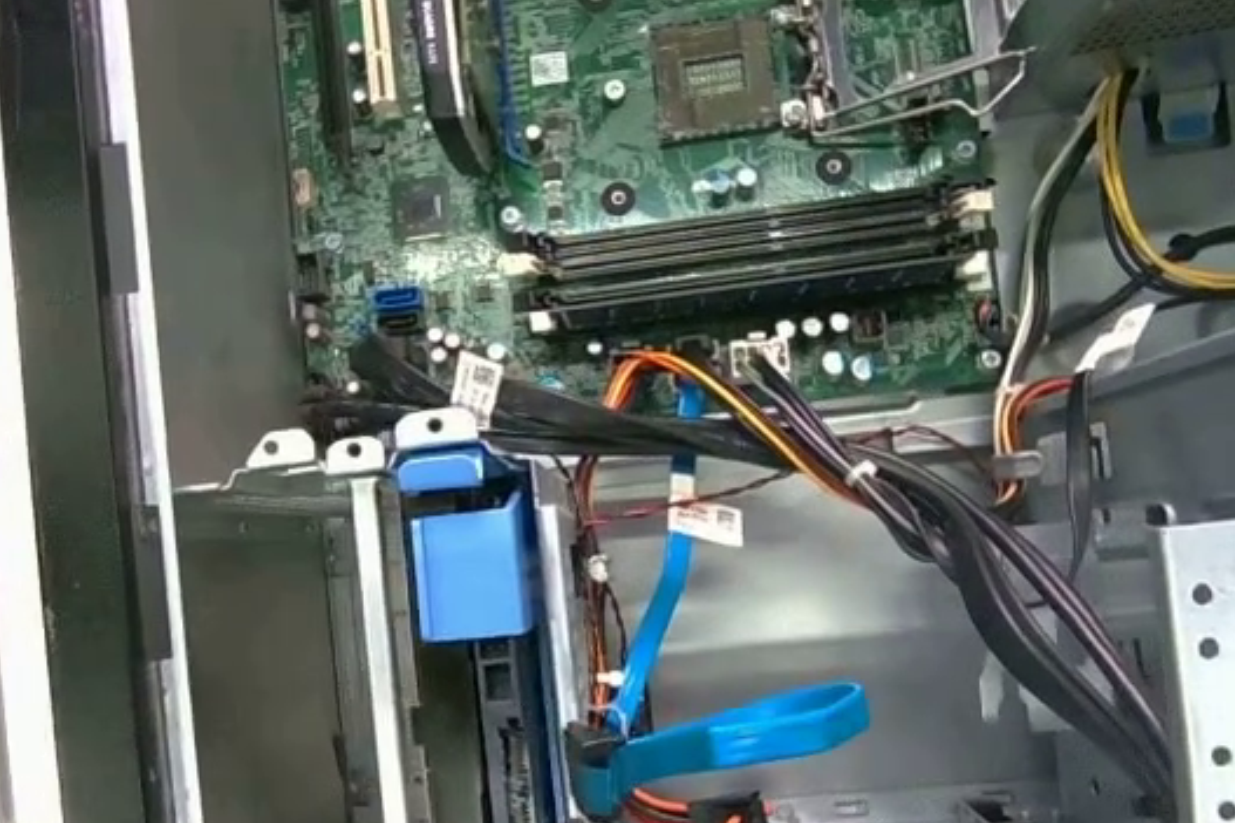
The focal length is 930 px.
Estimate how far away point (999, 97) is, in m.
0.30
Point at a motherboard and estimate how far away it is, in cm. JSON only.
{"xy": [565, 162], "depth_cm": 33.6}
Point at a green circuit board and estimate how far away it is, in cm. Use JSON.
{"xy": [591, 36], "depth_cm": 33.6}
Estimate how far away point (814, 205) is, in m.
0.32
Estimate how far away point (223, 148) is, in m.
0.29
